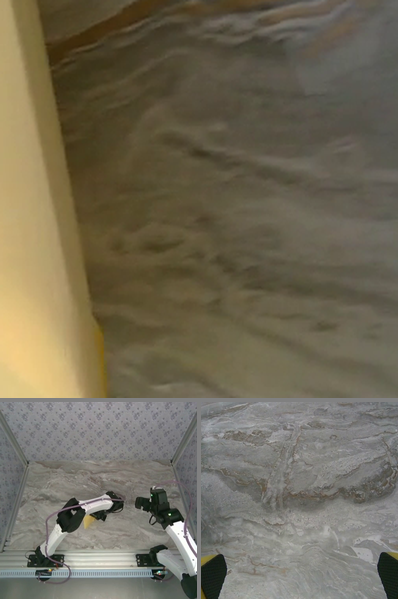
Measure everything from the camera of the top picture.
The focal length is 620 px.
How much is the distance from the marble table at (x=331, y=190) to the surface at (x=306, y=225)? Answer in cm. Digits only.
0.6
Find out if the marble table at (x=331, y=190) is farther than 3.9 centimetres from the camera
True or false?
true
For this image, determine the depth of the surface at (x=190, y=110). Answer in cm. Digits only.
8.8
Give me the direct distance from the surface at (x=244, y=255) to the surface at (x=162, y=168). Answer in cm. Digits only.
1.8
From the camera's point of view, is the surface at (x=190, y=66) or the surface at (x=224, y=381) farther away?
surface at (x=224, y=381)
